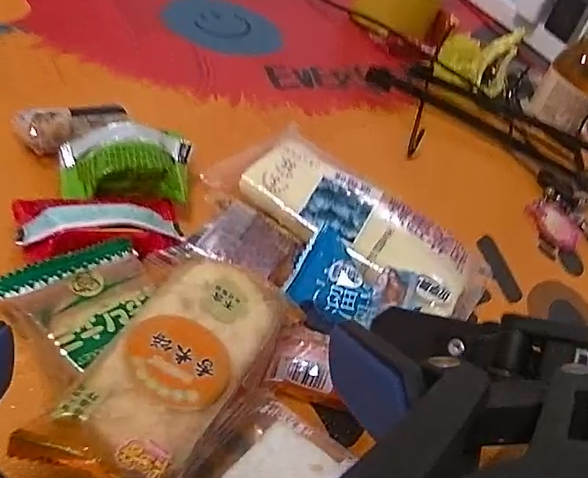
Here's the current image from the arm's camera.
**Is the brown bottle at column 581, row 64 more distant from the camera than 340 millimeters? Answer yes or no.**
Yes.

**Find the distance between the green packet at column 119, row 167 and the camera.**
About 252 millimeters from the camera.

**At what distance from the camera does the orange label at column 172, row 375 appear?**
I'd estimate 167 millimeters.

**Along the optical axis, what's the offset from the spot at column 20, row 121 to the spot at column 410, row 117?**
My estimate is 172 millimeters.

**please estimate depth for the spot at column 37, row 221**
The camera is 228 millimeters from the spot at column 37, row 221.

**If you measured from the camera, would the spot at column 142, row 416 or the spot at column 150, row 33 be closer?**
The closer one is the spot at column 142, row 416.

